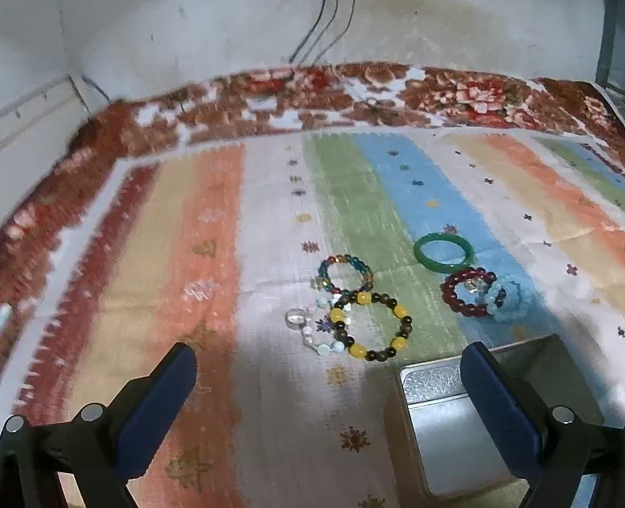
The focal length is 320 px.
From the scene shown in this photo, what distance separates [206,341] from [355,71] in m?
0.932

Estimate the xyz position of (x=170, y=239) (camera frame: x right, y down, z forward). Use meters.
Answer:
(-0.202, -0.020, 0.429)

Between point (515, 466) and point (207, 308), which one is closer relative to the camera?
point (515, 466)

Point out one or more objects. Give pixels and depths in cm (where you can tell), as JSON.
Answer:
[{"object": "dark red bead bracelet", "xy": [468, 290]}, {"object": "open empty metal tin", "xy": [459, 429], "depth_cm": 21.5}, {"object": "small clear ring", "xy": [295, 316]}, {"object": "green bangle", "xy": [444, 253]}]

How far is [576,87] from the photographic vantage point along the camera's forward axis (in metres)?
0.812

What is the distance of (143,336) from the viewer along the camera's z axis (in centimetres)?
30.3

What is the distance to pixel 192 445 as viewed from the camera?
0.214 m

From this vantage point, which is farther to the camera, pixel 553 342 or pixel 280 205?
pixel 280 205

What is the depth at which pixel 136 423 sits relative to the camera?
0.066 m

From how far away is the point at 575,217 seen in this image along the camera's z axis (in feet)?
1.389

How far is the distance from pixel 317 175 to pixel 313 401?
1.268 feet

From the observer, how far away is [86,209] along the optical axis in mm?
514

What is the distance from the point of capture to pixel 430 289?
1.110ft

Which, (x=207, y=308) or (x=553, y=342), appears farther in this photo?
(x=207, y=308)

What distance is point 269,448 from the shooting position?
215 mm

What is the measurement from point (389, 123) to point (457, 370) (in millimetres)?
662

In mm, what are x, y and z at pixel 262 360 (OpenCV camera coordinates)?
(-46, 97, 281)

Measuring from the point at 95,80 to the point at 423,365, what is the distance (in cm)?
133.7
